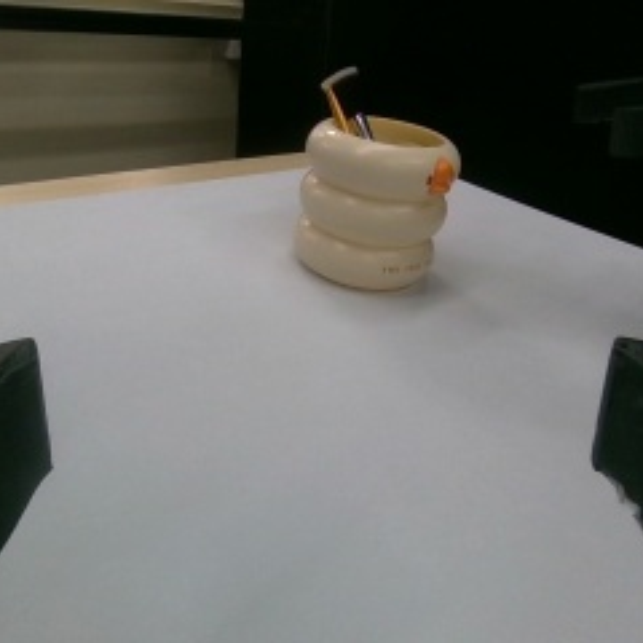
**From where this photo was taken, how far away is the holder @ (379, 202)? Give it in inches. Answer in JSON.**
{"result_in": 14.4}

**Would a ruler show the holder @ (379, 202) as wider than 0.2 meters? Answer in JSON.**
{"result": false}

